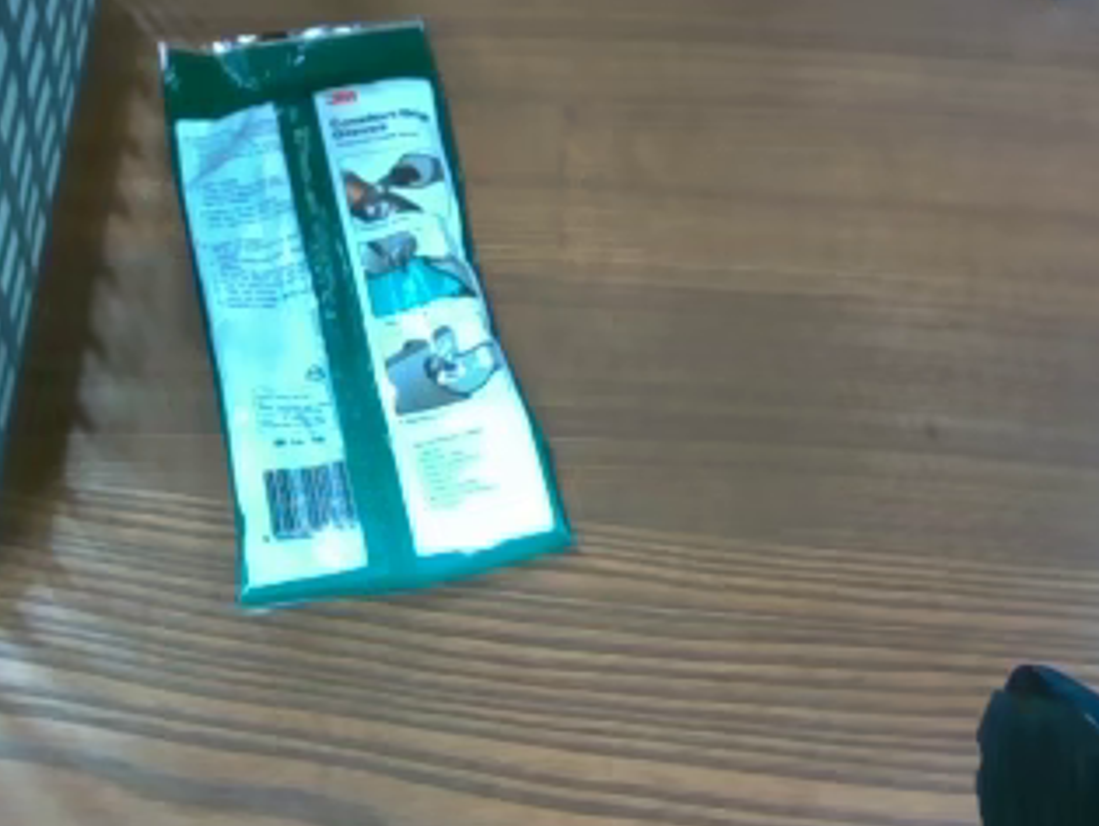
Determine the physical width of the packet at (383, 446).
Roughly 12.3 cm.
